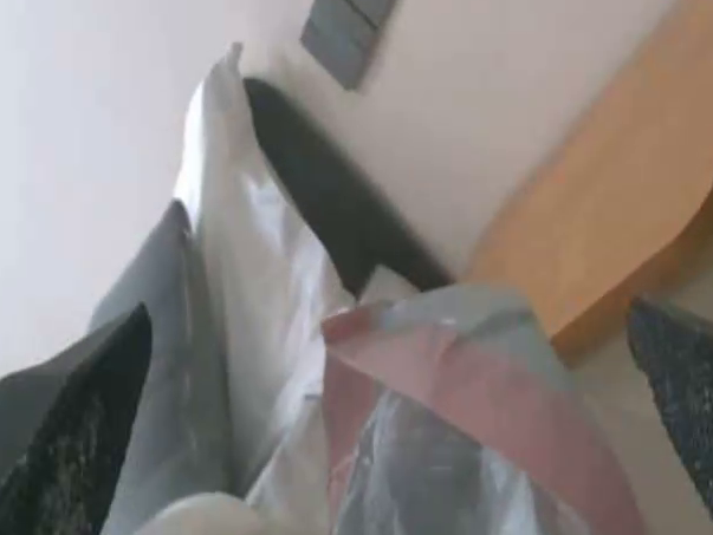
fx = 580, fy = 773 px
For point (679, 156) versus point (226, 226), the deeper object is point (226, 226).
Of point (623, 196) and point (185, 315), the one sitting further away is point (185, 315).
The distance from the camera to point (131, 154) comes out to 44 inches.
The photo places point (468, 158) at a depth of 30 inches.
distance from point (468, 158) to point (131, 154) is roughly 27 inches
